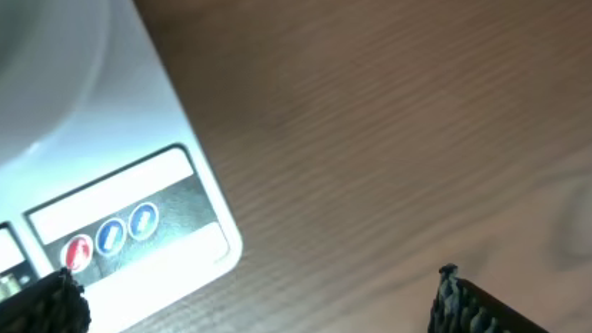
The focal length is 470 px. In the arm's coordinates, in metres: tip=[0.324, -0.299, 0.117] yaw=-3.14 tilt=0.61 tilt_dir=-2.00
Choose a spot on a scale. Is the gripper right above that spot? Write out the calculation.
Scale: at (82, 192)
Spot straight below the gripper: (187, 241)
Gap right in the image ≈ -0.042 m
Gap up in the image ≈ 0.020 m
Image right, in the arm's axes = (cos(yaw), sin(yaw)) = (cos(-3.14), sin(-3.14)) = (-1.000, -0.002)
Image up, in the arm's axes = (-sin(yaw), cos(yaw)) = (0.002, -1.000)
Move = gap right · image right + gap up · image up = -0.042 · (-1.000, -0.002) + 0.020 · (0.002, -1.000) = (0.042, -0.020) m
Target = tip + move = (0.324, -0.299) + (0.042, -0.020) = (0.366, -0.319) m
Distance to move = √(0.042² + (-0.020)²) = 0.047 m
Lined up (within 0.02 m)? 0.047 ≥ 0.02, so no
